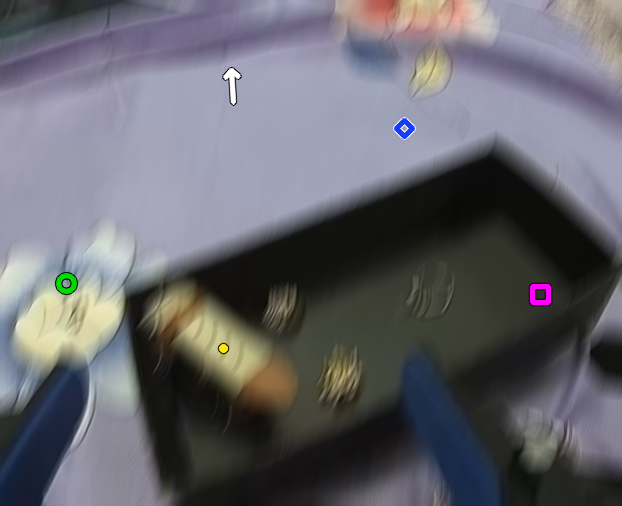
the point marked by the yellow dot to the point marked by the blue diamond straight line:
21.5 cm
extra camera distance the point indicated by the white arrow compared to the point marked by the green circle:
13.5 cm
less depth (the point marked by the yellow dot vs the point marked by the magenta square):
the point marked by the yellow dot
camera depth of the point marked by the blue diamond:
30.8 cm
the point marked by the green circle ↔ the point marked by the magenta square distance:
25.3 cm
